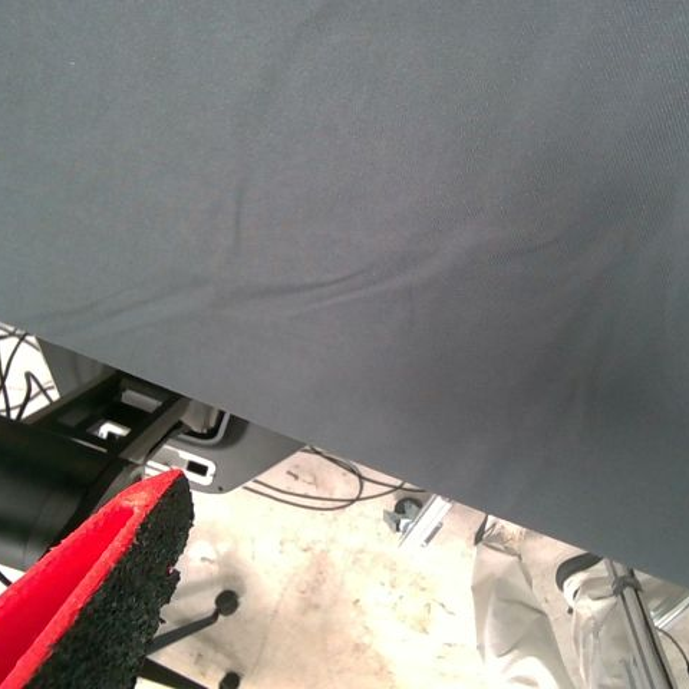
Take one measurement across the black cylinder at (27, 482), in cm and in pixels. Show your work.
True size: about 11.7 cm
Endpoints: (2, 562), (44, 431)
Size in pixels = sqrt((44 - 2)^2 + (562 - 431)^2) = 138 px
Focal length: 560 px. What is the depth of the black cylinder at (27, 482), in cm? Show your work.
Depth = focal length * true size / size in pixels = 560 * 11.7 / 138 = 47.5 cm
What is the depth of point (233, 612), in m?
1.663
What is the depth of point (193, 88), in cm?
19.8
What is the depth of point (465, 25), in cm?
18.5
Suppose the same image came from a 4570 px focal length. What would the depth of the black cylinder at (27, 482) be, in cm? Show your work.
Depth = focal length * true size / size in pixels = 4570 * 11.7 / 138 = 387.5 cm
